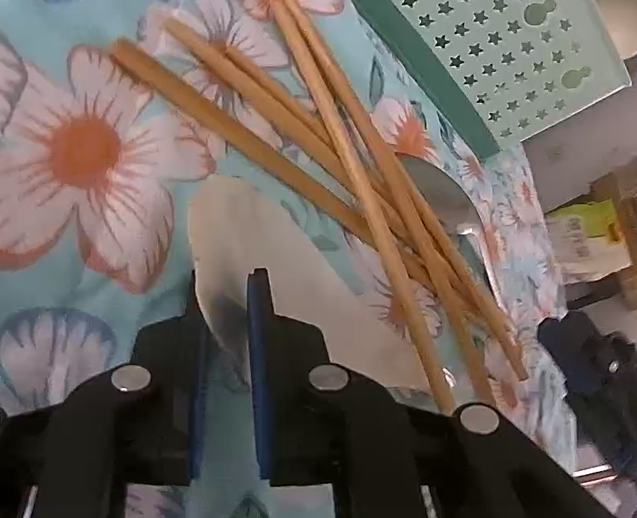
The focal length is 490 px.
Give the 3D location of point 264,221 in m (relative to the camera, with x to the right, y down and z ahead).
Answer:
(-0.016, -0.011, 0.146)

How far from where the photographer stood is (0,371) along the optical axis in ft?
0.259

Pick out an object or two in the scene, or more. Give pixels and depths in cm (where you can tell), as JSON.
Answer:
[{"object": "white spoon", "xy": [267, 264]}, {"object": "metal spoon", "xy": [446, 193], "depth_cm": 24.7}]

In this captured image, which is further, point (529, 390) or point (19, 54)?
point (529, 390)

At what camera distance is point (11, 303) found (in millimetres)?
84

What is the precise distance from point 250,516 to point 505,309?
0.236 metres

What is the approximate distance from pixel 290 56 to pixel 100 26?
85 millimetres

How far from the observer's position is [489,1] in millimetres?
269

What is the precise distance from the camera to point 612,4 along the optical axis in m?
0.285

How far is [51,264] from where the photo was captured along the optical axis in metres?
0.092

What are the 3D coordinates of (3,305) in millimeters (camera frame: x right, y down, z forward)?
(-61, 12, 82)

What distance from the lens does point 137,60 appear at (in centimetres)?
12.3

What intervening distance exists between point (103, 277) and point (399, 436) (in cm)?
7.1

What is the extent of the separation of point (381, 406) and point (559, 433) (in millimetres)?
333

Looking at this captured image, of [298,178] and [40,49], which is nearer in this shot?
[40,49]

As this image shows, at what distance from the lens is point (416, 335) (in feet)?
0.618

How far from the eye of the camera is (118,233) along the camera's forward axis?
4.21 inches

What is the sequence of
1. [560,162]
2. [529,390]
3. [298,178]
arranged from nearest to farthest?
[298,178] → [529,390] → [560,162]
